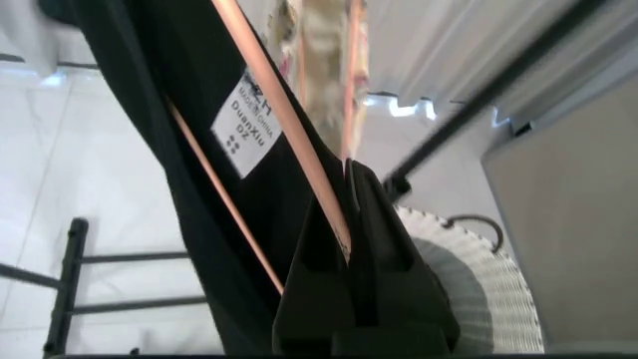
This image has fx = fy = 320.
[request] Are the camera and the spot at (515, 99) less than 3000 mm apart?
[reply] Yes.
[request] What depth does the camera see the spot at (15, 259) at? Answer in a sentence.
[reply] It's about 941 mm away.
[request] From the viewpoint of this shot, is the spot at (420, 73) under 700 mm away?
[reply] No.
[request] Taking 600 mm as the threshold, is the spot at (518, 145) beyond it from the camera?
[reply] Yes.
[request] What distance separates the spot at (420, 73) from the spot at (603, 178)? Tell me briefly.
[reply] 737 mm
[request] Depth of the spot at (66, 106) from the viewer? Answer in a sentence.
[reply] The spot at (66, 106) sits about 1153 mm away.
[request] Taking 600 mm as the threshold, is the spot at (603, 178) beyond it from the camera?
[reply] Yes.
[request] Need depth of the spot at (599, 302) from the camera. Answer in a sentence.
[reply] That's 1053 mm.
